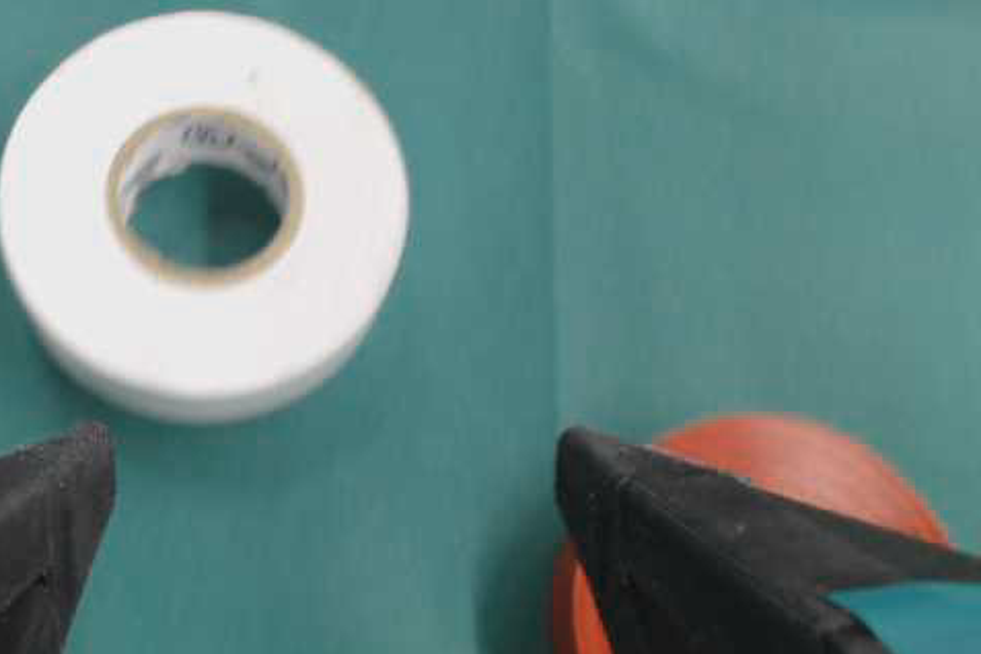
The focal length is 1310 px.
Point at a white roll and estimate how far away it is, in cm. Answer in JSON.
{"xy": [169, 93], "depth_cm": 24.4}
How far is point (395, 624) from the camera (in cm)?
24.0
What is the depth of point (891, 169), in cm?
27.8
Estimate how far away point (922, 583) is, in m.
0.099
